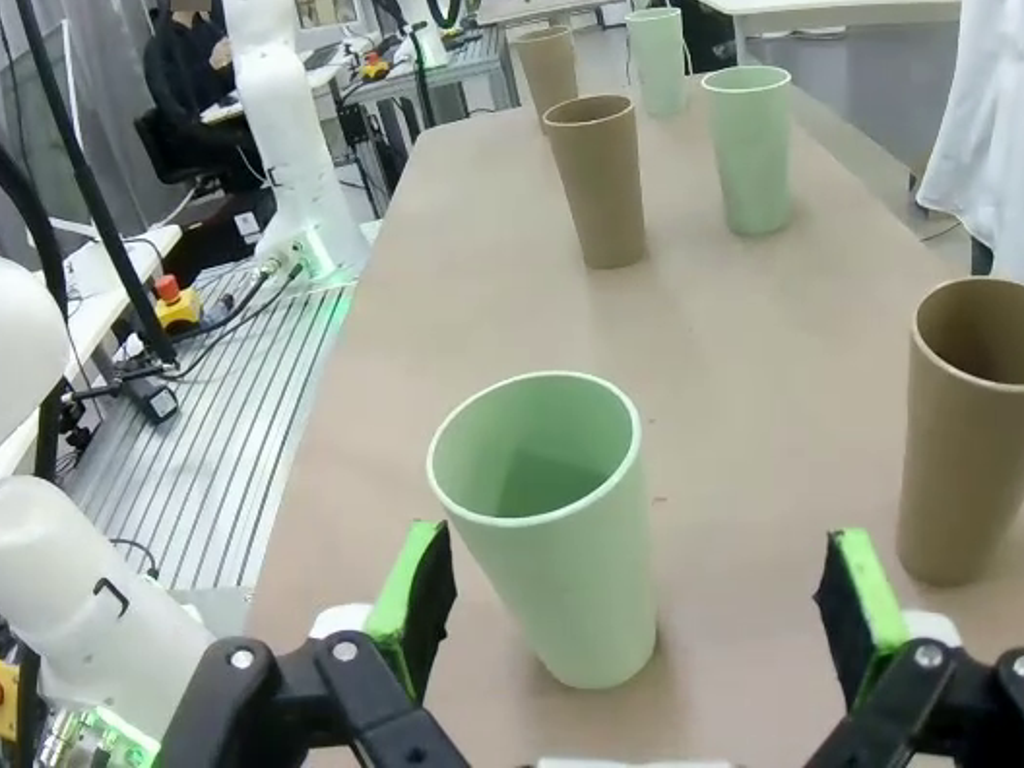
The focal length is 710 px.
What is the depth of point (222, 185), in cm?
286.7
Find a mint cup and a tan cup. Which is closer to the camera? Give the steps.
Mint cup: pixel (749, 97), depth ≈ 62.6 cm
Tan cup: pixel (999, 346), depth ≈ 30.2 cm
Depths: 30.2 < 62.6
Answer: tan cup
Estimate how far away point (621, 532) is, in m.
0.268
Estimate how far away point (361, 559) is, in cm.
47.2
